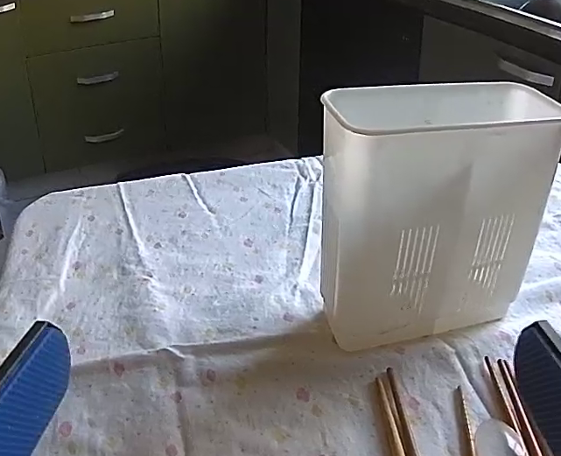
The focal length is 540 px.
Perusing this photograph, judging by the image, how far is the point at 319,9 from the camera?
4.914 feet

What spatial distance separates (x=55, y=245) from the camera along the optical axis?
0.439 metres

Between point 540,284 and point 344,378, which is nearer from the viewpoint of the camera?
point 344,378

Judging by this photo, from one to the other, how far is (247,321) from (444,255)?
14.1 cm

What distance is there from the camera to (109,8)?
1.623m

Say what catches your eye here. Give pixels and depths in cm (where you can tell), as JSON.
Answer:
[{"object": "clear spoon", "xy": [501, 450]}, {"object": "flowered tablecloth", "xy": [190, 436], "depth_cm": 28.9}, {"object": "white plastic utensil holder", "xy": [439, 208], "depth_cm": 28.9}]

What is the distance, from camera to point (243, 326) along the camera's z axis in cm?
36.2

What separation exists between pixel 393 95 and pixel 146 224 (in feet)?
0.843

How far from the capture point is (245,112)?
2.057 metres

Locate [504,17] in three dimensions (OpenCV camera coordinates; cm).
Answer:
(41.9, -38.5, 88.8)

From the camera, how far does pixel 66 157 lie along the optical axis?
1.837 metres

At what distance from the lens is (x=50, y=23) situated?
5.115ft

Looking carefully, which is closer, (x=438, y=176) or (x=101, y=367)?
(x=438, y=176)

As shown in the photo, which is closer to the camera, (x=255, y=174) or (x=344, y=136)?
(x=344, y=136)

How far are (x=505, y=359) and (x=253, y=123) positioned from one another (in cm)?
185.2

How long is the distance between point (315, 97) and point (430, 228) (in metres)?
1.456

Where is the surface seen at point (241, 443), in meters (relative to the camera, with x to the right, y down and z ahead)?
(-0.022, 0.122, 0.287)

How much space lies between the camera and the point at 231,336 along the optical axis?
1.170 feet
